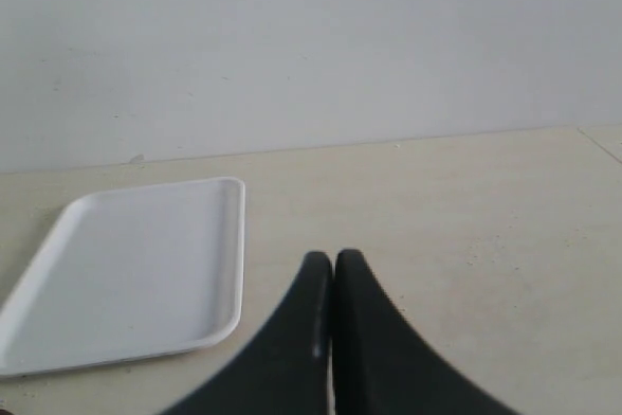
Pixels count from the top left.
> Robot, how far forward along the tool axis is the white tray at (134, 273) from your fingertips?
About 12.0 in
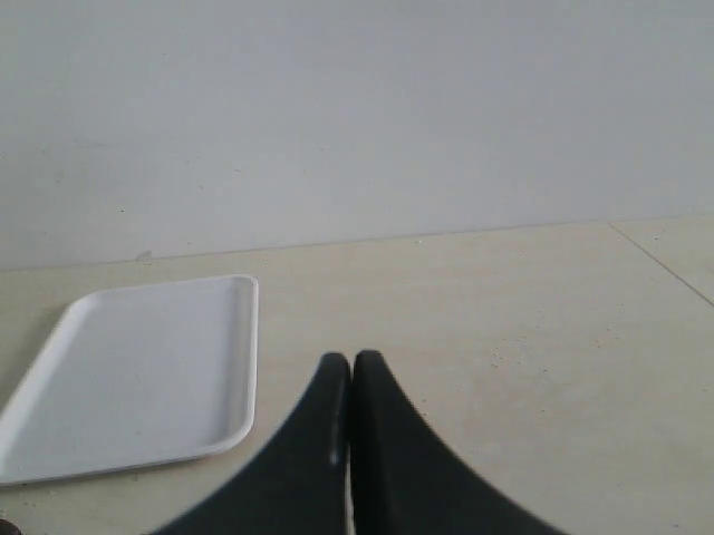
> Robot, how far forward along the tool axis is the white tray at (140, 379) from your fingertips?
About 11.8 in
